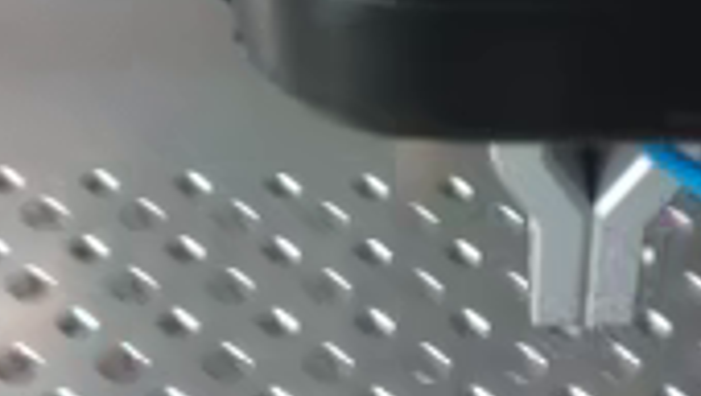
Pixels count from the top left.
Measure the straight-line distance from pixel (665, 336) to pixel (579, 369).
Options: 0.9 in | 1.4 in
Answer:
0.9 in
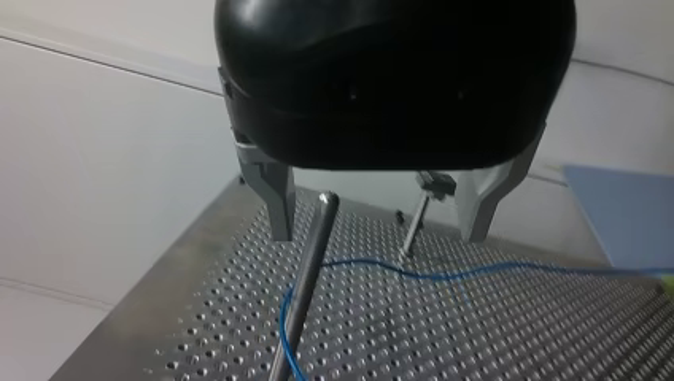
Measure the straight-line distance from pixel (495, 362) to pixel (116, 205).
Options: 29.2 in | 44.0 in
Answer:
44.0 in
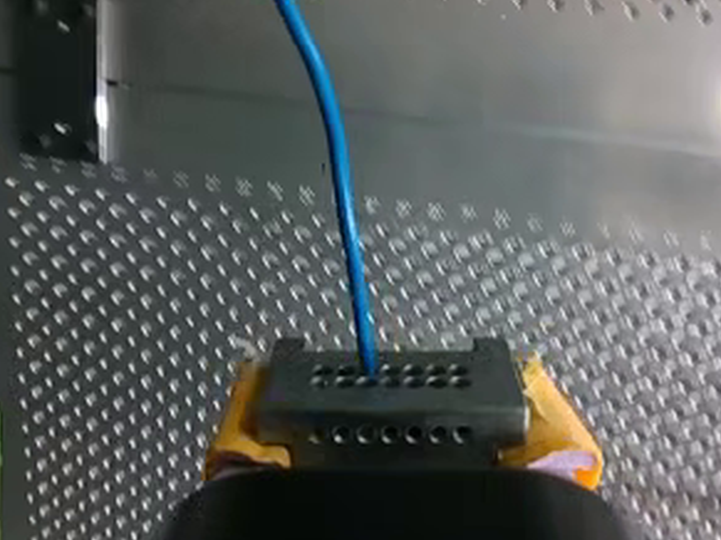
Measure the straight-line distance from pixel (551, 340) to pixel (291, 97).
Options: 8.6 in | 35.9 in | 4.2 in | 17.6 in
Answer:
8.6 in
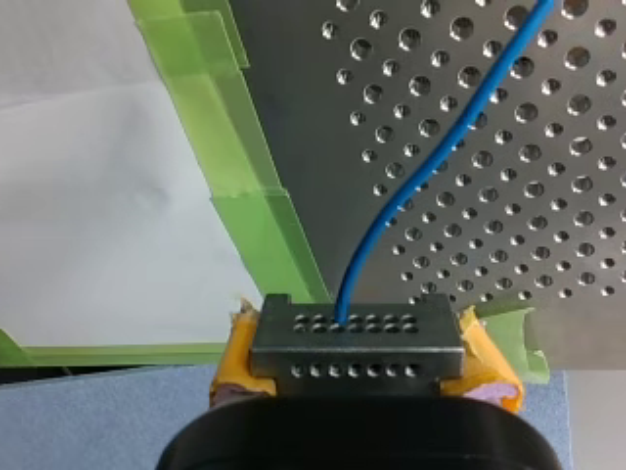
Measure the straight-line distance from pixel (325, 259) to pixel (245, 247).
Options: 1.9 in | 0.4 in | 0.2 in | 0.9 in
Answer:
1.9 in
